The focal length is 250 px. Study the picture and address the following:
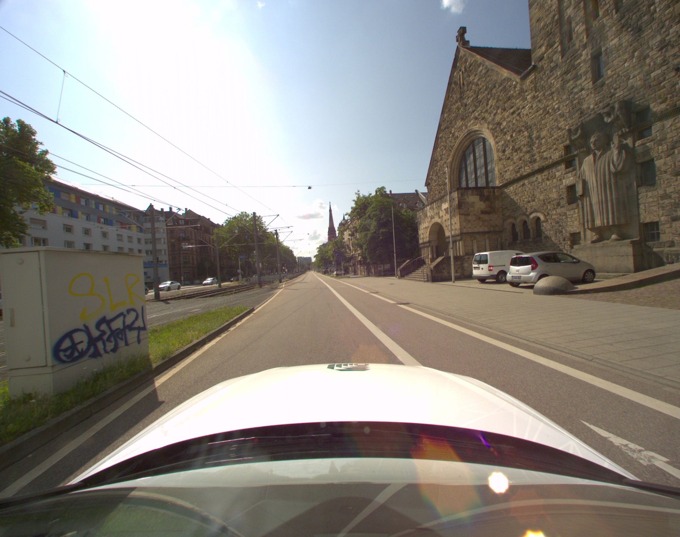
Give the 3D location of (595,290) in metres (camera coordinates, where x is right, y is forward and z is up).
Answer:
(8.69, 8.82, -0.80)

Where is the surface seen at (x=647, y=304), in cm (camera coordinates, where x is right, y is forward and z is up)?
(806, 678, -98)

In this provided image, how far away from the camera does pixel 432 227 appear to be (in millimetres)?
23762

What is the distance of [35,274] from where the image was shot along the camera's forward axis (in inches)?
121

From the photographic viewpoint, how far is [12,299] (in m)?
3.03

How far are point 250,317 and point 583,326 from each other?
8.93m

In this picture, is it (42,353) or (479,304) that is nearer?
(42,353)

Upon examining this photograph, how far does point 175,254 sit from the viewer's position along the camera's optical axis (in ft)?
218

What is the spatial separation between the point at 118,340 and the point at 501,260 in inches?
638

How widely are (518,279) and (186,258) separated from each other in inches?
2928

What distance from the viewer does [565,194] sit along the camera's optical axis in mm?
14829

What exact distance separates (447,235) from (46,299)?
71.5ft

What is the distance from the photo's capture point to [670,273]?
901cm

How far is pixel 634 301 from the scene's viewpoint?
7.15 meters

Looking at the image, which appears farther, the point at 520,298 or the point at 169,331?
the point at 520,298

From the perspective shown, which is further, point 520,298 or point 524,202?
point 524,202

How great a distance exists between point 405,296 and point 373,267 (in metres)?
21.9

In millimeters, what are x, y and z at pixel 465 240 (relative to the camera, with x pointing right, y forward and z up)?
(9314, 19590, 2021)

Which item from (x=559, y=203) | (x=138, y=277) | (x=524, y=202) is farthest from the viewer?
(x=524, y=202)

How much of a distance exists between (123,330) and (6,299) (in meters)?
1.30

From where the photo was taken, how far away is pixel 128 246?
58.6 meters

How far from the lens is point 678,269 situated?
909 cm

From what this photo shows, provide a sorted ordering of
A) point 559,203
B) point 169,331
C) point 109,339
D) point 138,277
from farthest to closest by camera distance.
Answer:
point 559,203 > point 169,331 > point 138,277 > point 109,339
